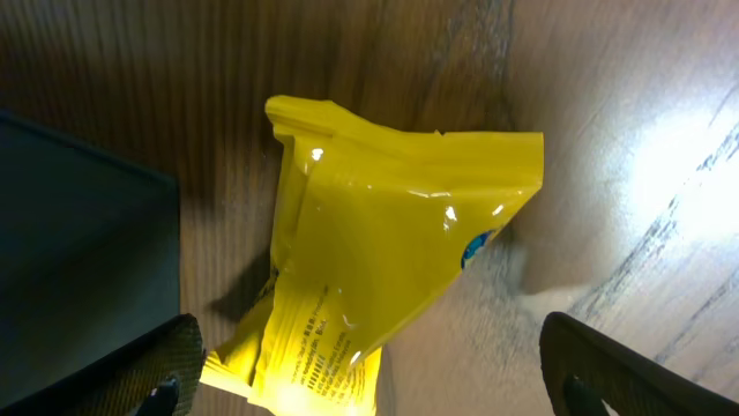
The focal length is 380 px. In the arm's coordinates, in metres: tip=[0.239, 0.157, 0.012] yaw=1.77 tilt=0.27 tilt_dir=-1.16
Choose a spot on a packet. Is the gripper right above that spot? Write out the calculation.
Packet: pixel (381, 254)
Going straight down, the gripper lands at: (365, 343)
Offset right in the image ≈ 0.005 m
Offset up in the image ≈ 0.029 m
Image right, in the arm's axes = (cos(yaw), sin(yaw)) = (cos(1.77), sin(1.77)) = (-0.198, 0.980)
Image up, in the arm's axes = (-sin(yaw), cos(yaw)) = (-0.980, -0.198)
Move = offset right * image right + offset up * image up = 0.005 * (-0.198, 0.980) + 0.029 * (-0.980, -0.198) = (-0.029, -0.001) m
Target = tip + move = (0.239, 0.157) + (-0.029, -0.001) = (0.210, 0.156) m
Distance to move = sqrt((-0.029)^2 + (-0.001)^2) = 0.029 m
Lined up (within 0.02 m)? 0.029 >= 0.02, so no
